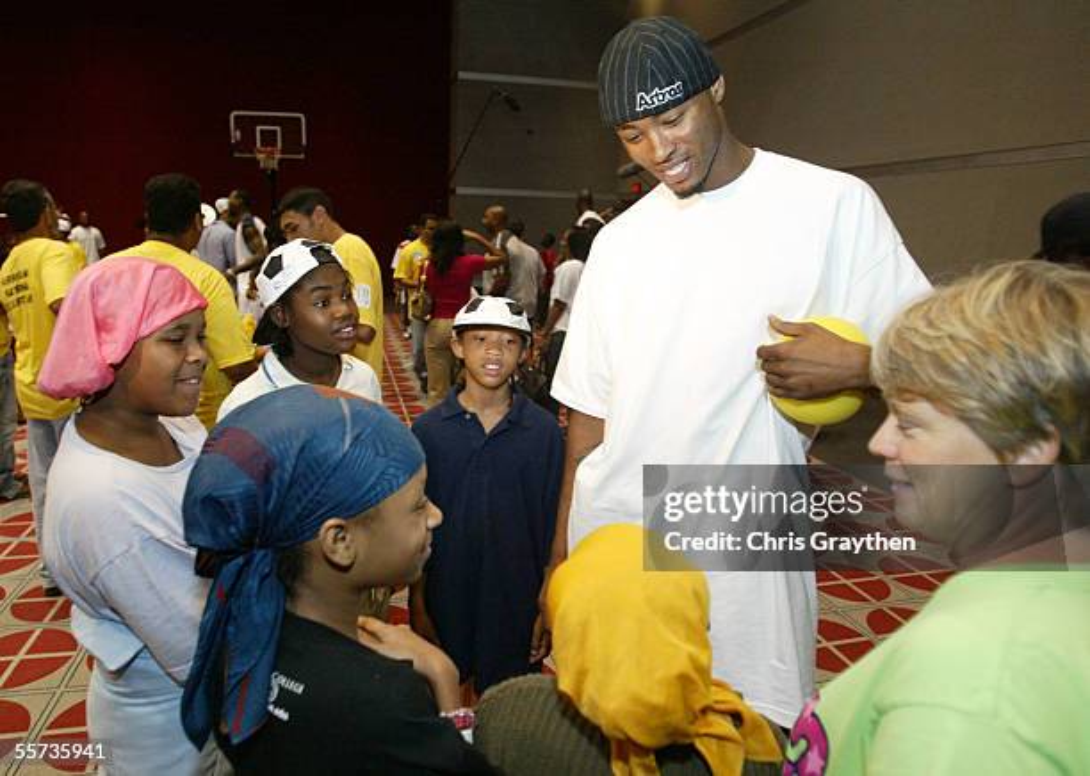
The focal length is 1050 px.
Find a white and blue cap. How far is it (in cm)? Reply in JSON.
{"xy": [652, 70], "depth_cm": 159.3}
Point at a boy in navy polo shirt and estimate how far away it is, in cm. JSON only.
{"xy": [488, 504], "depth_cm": 229.0}
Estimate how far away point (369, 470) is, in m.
1.289
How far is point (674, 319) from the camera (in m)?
1.629
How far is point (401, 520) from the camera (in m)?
1.334
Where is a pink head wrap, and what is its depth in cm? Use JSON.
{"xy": [111, 321], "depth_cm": 165.5}
